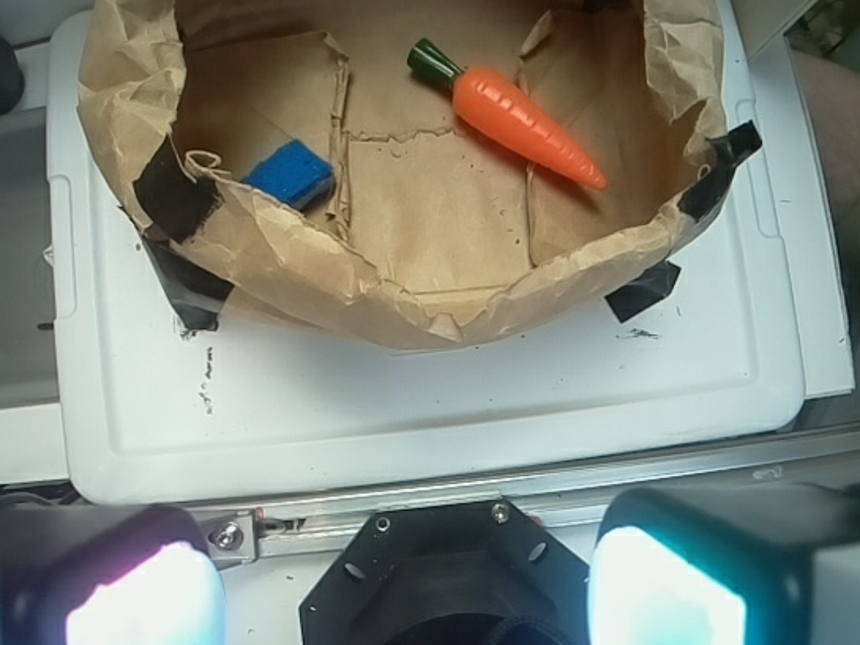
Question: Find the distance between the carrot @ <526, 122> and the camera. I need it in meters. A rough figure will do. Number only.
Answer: 0.26

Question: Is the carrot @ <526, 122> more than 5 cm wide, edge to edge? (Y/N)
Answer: N

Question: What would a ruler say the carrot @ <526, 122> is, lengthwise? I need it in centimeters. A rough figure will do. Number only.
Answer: 13

